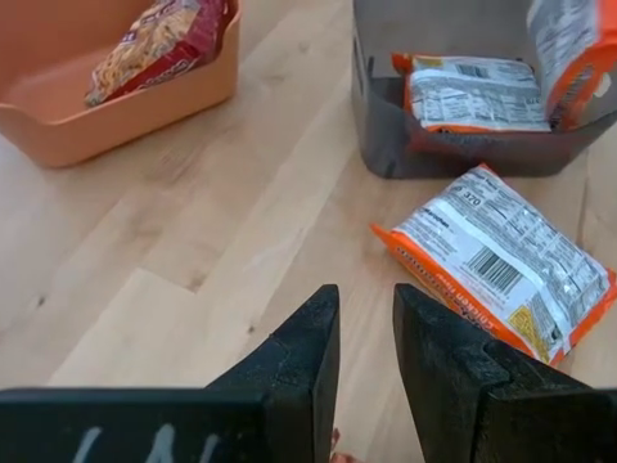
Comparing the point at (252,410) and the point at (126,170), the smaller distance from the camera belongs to the point at (252,410).
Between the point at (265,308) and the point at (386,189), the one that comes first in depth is the point at (265,308).
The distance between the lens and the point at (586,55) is 25.4 cm.
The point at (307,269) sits 29.1 cm from the camera.
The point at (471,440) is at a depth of 6.0 cm.
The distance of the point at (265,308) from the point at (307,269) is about 4.0 cm.
